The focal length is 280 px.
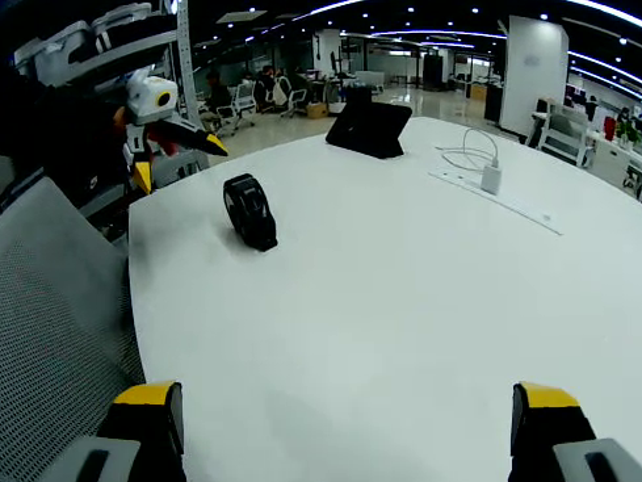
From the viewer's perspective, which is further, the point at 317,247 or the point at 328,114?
the point at 328,114

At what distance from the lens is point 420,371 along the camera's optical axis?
21.1cm

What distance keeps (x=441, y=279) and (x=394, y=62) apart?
670.8 centimetres

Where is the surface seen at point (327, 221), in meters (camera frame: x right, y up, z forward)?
(0.010, 0.030, 0.420)

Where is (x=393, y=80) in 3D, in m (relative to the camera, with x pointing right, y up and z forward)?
(1.586, 3.707, 5.496)

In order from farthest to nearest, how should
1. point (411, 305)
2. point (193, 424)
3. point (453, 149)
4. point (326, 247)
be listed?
point (453, 149) → point (326, 247) → point (411, 305) → point (193, 424)

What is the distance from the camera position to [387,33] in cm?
532.7

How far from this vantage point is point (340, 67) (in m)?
5.12

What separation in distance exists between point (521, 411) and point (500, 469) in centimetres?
12.9

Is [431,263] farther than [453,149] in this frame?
No

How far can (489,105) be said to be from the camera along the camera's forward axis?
426.9 cm

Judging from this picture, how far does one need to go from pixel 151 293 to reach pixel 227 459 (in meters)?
0.24

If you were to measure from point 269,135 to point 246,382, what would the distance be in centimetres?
405.2

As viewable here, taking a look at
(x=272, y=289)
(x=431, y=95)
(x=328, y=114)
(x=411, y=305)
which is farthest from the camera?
(x=431, y=95)

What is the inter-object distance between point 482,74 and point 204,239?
266.63 inches

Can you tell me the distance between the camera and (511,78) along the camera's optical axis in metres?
3.47

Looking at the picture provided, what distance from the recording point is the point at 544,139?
79.97 inches

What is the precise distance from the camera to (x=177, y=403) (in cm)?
9.3

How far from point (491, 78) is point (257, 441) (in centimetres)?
622.5

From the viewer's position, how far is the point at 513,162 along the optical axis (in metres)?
0.64

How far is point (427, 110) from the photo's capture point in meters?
4.22

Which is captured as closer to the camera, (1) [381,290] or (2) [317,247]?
(1) [381,290]

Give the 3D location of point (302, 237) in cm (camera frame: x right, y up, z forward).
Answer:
(-2.6, 0.6, 39.1)
